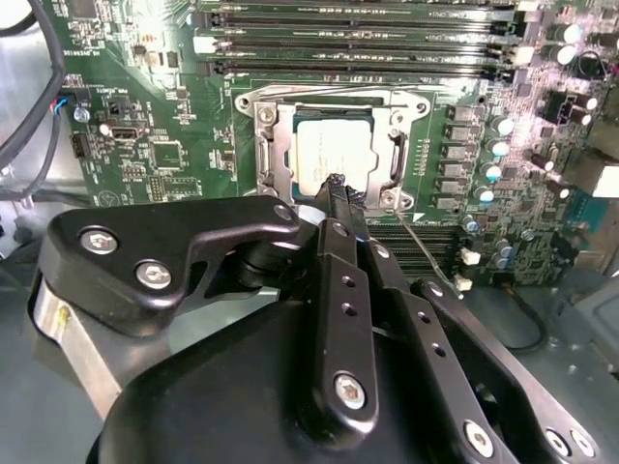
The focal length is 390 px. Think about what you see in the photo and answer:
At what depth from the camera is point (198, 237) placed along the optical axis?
0.086m

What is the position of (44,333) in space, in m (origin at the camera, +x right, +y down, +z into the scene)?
(-0.053, 0.021, 0.076)

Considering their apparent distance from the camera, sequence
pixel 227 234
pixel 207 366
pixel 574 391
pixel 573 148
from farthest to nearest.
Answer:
pixel 573 148
pixel 574 391
pixel 227 234
pixel 207 366

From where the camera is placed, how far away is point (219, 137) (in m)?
0.211

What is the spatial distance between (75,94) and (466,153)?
21.3 cm

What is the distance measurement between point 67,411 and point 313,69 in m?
0.203

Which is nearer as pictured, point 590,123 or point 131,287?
point 131,287

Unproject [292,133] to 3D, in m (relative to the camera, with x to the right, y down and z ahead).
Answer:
(-0.008, -0.051, 0.204)

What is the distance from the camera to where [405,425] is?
0.069 meters

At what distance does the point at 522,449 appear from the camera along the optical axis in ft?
0.255

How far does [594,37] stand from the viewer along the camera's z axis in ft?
0.612

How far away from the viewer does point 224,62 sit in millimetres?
189

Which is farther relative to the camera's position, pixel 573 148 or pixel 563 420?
pixel 573 148

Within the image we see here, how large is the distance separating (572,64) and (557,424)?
0.614 feet

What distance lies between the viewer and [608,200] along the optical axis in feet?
0.715

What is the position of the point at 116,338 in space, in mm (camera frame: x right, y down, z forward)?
(-34, 20, 69)

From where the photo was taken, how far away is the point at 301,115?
0.657 ft

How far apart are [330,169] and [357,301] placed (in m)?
0.134

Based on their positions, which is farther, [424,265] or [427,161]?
[424,265]

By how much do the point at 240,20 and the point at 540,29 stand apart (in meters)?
0.145

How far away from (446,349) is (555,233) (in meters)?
0.203

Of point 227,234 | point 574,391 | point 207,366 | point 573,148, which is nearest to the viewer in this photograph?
point 207,366

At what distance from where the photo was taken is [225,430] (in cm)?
5.5
